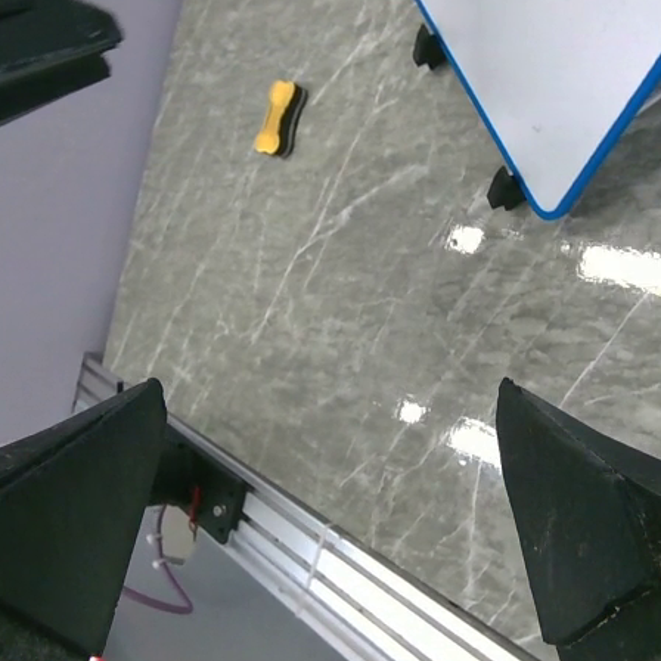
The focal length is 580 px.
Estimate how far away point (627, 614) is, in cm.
8.2
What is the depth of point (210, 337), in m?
0.648
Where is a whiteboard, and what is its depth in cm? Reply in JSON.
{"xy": [573, 65], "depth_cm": 32.2}
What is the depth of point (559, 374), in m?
0.385
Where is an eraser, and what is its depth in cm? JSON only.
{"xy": [281, 118], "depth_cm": 57.4}
